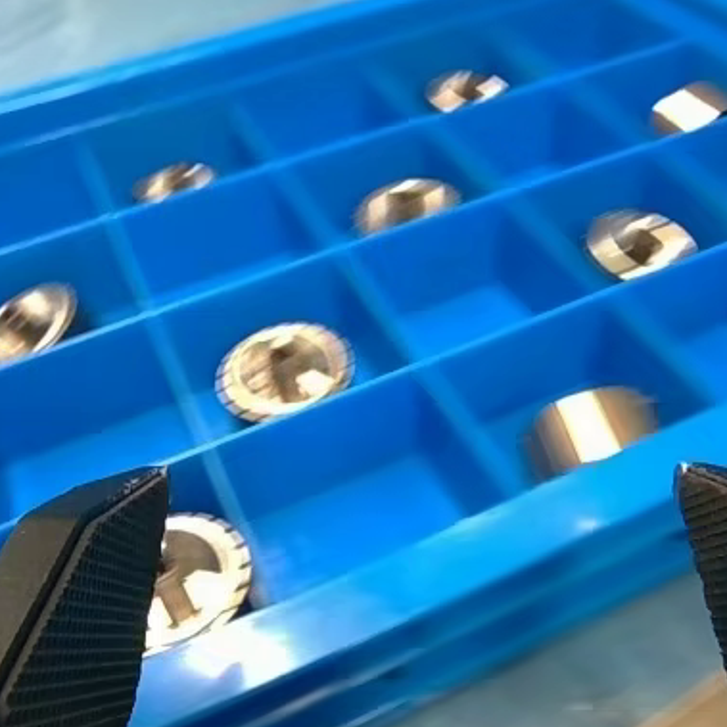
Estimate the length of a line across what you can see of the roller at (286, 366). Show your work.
Real span ≈ 3.5 cm
Opposite edges: (221, 396), (344, 341)
Apparent span = √((344 − 221)² + (396 − 341)²) = 135 px
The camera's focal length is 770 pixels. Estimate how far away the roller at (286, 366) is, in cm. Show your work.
Depth = focal length × real span ÷ apparent span = 770 × 3.5 ÷ 135 = 20.0 cm
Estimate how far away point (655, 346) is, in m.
0.18
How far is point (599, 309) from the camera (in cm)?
18.6
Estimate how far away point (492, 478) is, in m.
0.16
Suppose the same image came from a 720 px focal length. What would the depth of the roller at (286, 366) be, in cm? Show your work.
Depth = focal length × real span ÷ apparent span = 720 × 3.5 ÷ 135 = 18.7 cm
